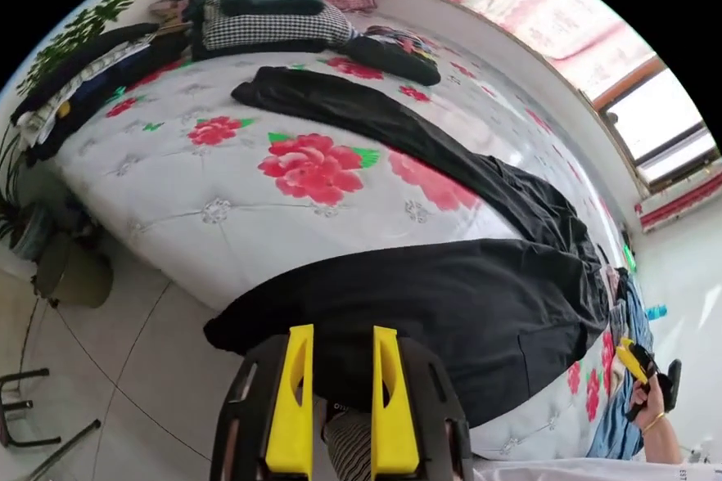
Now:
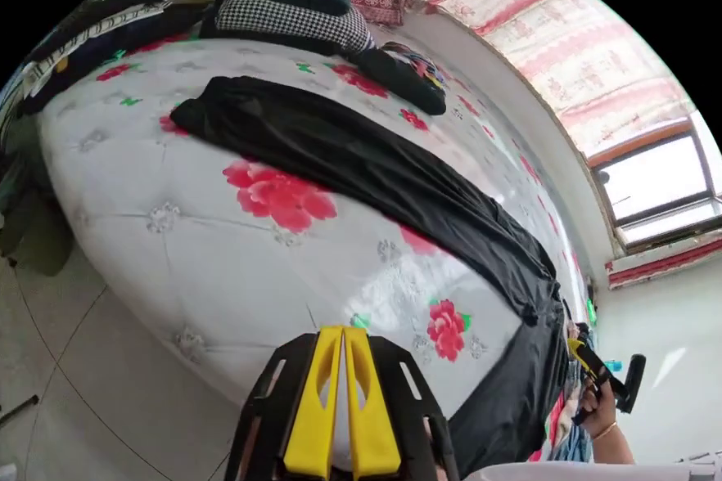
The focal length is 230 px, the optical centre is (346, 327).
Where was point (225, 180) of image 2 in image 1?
[262, 173]
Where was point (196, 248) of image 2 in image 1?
[251, 229]
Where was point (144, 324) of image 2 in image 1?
[210, 303]
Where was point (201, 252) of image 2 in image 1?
[255, 232]
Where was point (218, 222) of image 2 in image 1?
[264, 206]
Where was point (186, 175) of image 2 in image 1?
[227, 175]
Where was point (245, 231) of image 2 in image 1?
[290, 210]
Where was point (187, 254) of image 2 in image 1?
[243, 236]
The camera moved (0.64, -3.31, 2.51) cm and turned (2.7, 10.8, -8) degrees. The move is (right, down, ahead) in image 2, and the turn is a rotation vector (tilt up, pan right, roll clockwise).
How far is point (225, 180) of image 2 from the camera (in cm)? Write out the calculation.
Match in image 1: (262, 173)
Lens distortion: too large to triangulate
Depth by eye: about 16.5 cm
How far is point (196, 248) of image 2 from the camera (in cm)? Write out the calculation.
Match in image 1: (251, 229)
Lens distortion: too large to triangulate
Depth by eye: about 14.8 cm
